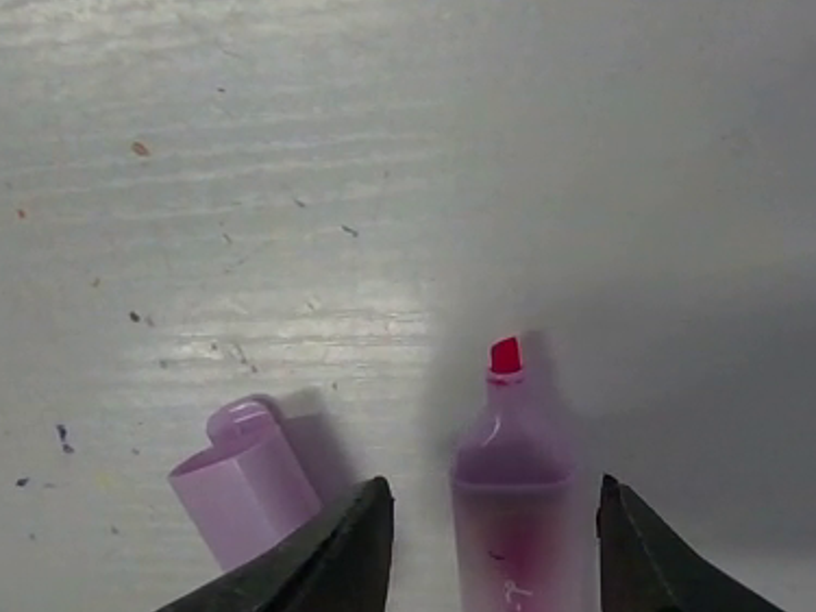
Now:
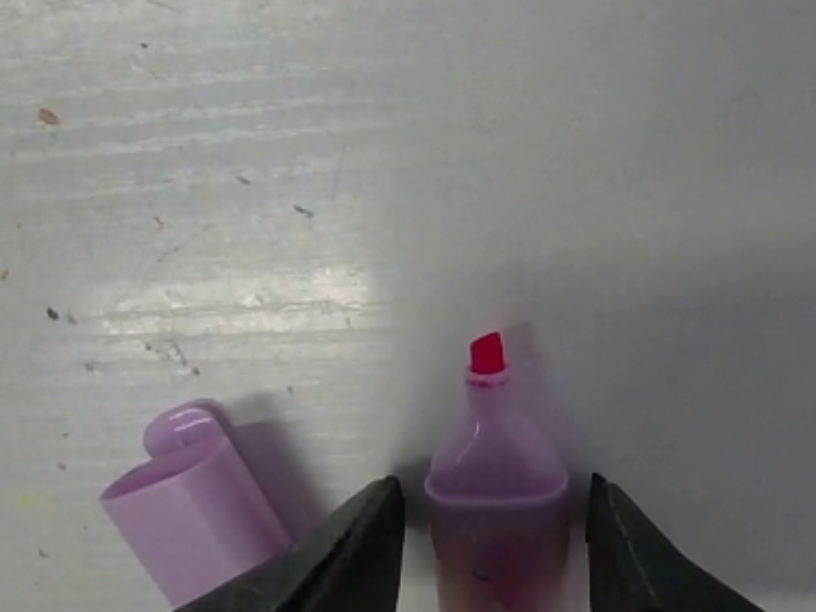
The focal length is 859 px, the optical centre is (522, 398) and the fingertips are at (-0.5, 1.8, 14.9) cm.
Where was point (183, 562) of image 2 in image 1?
[237, 538]
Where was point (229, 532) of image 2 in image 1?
[277, 511]
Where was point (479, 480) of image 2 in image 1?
[496, 468]
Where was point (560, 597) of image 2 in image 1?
[569, 576]
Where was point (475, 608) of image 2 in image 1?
[490, 586]
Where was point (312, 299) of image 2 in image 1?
[355, 307]
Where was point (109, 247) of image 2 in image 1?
[185, 260]
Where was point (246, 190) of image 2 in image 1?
[302, 212]
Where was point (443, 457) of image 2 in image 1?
[464, 447]
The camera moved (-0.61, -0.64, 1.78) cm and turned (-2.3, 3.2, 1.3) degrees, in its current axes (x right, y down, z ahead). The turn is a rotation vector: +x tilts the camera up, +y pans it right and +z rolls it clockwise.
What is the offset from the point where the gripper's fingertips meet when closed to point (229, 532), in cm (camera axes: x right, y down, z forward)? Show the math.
In image 1: (277, 511)
Lens distortion: small
With the camera's turn undone = (277, 511) rotated by (2.3, -3.2, -1.3) degrees = (228, 484)
Parallax in y = 484 − 532 = -48 px
Pixels from centre = 484 − 398 = 86 px
Depth = (focal length × move down − pixels from centre × move ahead) / parallax = (859 × (-0.64) − 86 × 1.78) / (-48) = (-549.76 − 153.08) / (-48) = -702.84 / (-48) = 14.6 cm
Right of the camera = (x − centre x) × depth / focal length = (229 − 522) × 14.6 / 859 = -5.0 cm
Down from the camera = (y − centre y) × depth / focal length = (532 − 398) × 14.6 / 859 = 2.3 cm
Offset = (right, down, depth) − fingertips = (-5.0, 2.3, 14.6) − (-0.5, 1.8, 14.9) = (-4.5, 0.5, -0.3) cm
Between the fingers? maybe
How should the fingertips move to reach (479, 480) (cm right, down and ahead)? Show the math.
In image 1: (496, 468)
Lens distortion: small
With the camera's turn undone = (496, 468) rotated by (2.3, -3.2, -1.3) degrees = (449, 435)
Parallax in y = 435 − 480 = -45 px
Pixels from centre = 435 − 398 = 37 px
Depth = (focal length × move down − pixels from centre × move ahead) / parallax = (859 × (-0.64) − 37 × 1.78) / (-45) = (-549.76 − 65.86) / (-45) = -615.62 / (-45) = 13.7 cm
Right of the camera = (x − centre x) × depth / focal length = (479 − 522) × 13.7 / 859 = -0.7 cm
Down from the camera = (y − centre y) × depth / focal length = (480 − 398) × 13.7 / 859 = 1.3 cm
Offset = (right, down, depth) − fingertips = (-0.7, 1.3, 13.7) − (-0.5, 1.8, 14.9) = (-0.2, -0.5, -1.2) cm
Between the fingers? maybe
